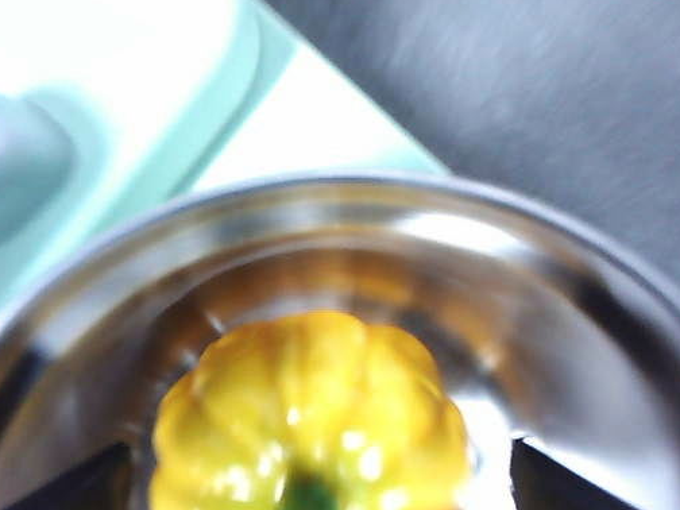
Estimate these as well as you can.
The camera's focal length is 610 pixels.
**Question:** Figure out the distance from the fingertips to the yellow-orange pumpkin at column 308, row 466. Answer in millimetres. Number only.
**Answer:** 8

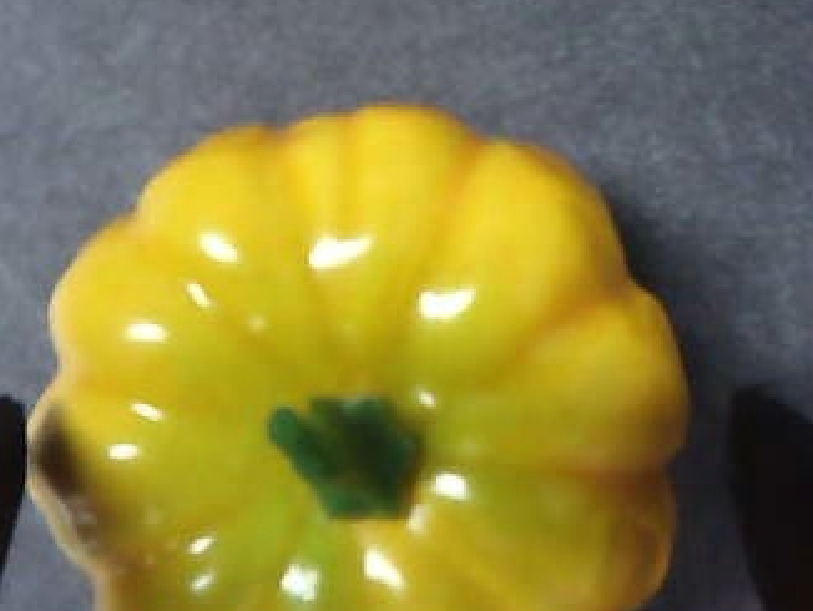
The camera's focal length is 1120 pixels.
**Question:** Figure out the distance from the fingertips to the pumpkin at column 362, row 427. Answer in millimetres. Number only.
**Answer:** 4

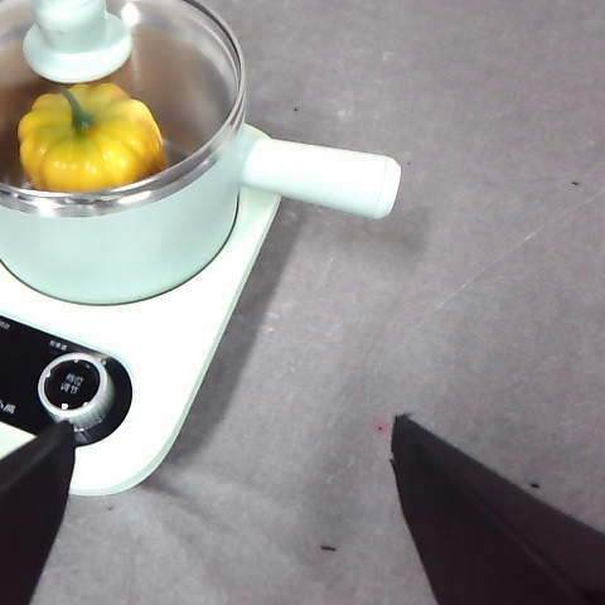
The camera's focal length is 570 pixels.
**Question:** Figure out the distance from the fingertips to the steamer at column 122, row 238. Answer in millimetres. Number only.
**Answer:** 164

